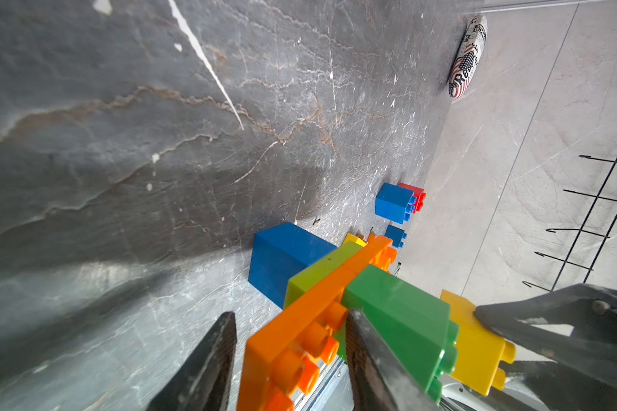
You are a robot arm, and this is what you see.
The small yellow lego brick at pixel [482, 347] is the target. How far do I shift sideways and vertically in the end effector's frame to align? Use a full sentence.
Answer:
In the gripper's own frame, pointing the fingers straight at the small yellow lego brick at pixel [482, 347] calls for a shift of 0.10 metres to the right and 0.03 metres down.
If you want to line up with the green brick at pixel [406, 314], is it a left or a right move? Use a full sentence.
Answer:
With the gripper as reference, the green brick at pixel [406, 314] sits to the right.
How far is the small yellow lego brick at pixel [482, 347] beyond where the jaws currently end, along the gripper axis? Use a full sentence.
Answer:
Moving straight along its axis, the tool tip reaches the level of the small yellow lego brick at pixel [482, 347] after 0.01 metres.
